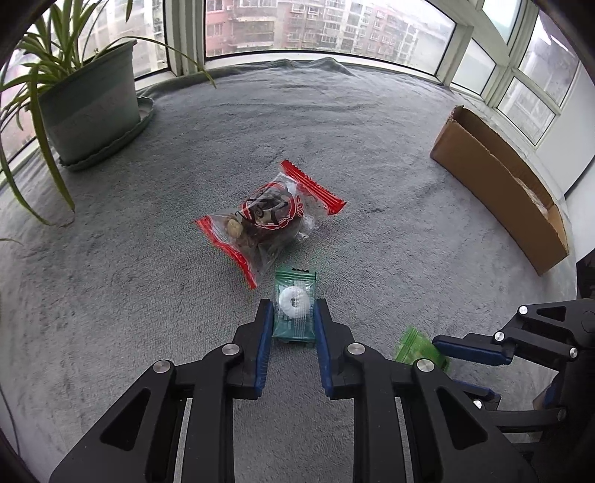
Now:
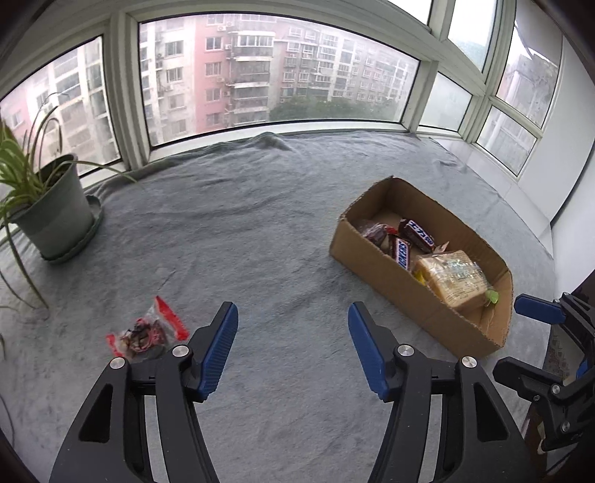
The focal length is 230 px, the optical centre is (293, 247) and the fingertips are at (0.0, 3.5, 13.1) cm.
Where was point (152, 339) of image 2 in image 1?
[295, 208]
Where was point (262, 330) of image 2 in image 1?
[406, 211]
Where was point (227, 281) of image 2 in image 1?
[352, 162]
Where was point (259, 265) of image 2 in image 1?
[377, 153]
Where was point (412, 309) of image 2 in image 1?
[506, 210]
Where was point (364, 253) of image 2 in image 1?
[472, 153]
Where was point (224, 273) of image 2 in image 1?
[345, 155]
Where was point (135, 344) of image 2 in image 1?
[267, 218]
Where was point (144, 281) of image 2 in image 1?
[240, 160]
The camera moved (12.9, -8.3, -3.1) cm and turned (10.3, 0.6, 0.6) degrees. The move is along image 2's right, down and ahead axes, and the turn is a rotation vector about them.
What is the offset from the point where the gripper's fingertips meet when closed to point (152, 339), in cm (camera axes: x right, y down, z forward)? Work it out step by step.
In image 1: (295, 208)
Lens distortion: too large to triangulate
Estimated depth ≈ 16.9 cm
Right of the camera ≈ -12.9 cm
Down from the camera ≈ 8.5 cm
From the fingertips = (right, down, depth) - fingertips = (-12.9, 8.5, 16.9) - (0.0, 3.5, 13.1) = (-12.9, 5.0, 3.8) cm
Would closing now pinch that exact spot? no
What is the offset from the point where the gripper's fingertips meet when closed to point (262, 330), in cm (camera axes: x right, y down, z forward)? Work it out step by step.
In image 1: (406, 211)
Lens distortion: too large to triangulate
Estimated depth ≈ 21.8 cm
Right of the camera ≈ -3.1 cm
Down from the camera ≈ 8.4 cm
From the fingertips = (right, down, depth) - fingertips = (-3.1, 8.4, 21.8) - (0.0, 3.5, 13.1) = (-3.1, 4.9, 8.7) cm
Would closing now pinch that exact spot? no
